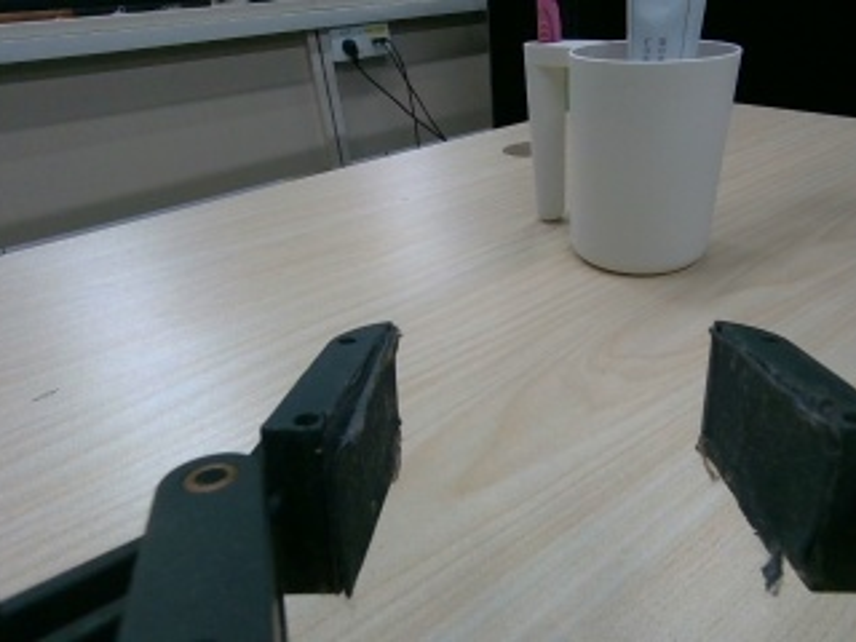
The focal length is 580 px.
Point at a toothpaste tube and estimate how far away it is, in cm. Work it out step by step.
Location: (654, 38)
Edges: (629, 30), (699, 30)
Span in the image = 699 − 629 = 70 px
Real span ≈ 3.1 cm
Distance from the camera = focal length × real span / span in the image = 580 × 3.1 / 70 = 25.7 cm
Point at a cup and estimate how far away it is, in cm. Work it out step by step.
Location: (648, 108)
Edges: (648, 274), (654, 63)
Span in the image = √((654 − 648)² + (274 − 63)²) = 211 px
Real span ≈ 9.4 cm
Distance from the camera = focal length × real span / span in the image = 580 × 9.4 / 211 = 25.8 cm
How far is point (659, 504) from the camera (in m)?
0.17
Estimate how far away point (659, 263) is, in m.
0.28
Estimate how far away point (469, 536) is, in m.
0.16
